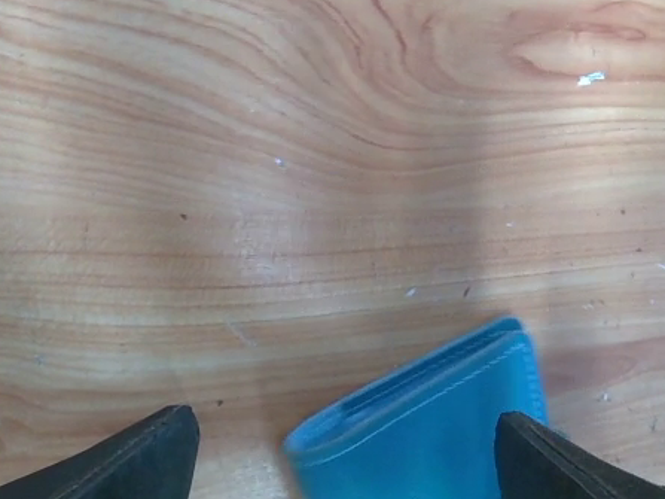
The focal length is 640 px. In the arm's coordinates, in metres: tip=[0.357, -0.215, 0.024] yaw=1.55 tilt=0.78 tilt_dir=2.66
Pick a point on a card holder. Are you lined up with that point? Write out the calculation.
Card holder: at (390, 455)
Going straight down, the gripper lands at: (304, 401)
Gap right in the picture: about 0.018 m
Gap up in the picture: about -0.013 m
Picture right, in the arm's axes = (cos(yaw), sin(yaw)) = (cos(1.55), sin(1.55)) = (0.021, 1.000)
Picture up, in the arm's axes = (-sin(yaw), cos(yaw)) = (-1.000, 0.021)
Move = gap right * picture right + gap up * picture up = 0.018 * (0.021, 1.000) + (-0.013) * (-1.000, 0.021) = (0.013, 0.018) m
Target = tip + move = (0.357, -0.215) + (0.013, 0.018) = (0.370, -0.197) m
Distance to move = sqrt(0.013^2 + 0.018^2) = 0.022 m
Lined up (within 0.02 m)? 0.022 >= 0.02, so no
